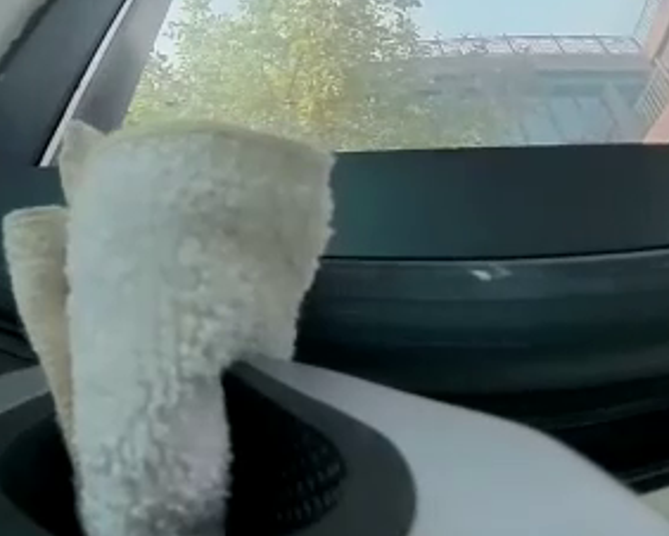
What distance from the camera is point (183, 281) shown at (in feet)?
0.265

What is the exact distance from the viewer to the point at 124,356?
2.88 inches

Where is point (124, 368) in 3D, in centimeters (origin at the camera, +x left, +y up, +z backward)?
(4.5, -2.5, -7.3)

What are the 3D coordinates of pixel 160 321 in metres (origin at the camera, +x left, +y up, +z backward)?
(0.039, -0.014, -0.077)

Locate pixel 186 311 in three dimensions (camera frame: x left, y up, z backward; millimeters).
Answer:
(34, -12, -81)

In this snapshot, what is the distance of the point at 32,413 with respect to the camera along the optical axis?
0.058m

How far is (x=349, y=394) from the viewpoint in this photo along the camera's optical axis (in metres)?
0.089

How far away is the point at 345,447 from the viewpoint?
7.2 cm

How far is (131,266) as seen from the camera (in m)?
0.074

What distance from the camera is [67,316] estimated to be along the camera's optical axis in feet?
0.237

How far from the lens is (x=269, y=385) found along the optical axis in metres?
0.088

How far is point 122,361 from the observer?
0.073 m
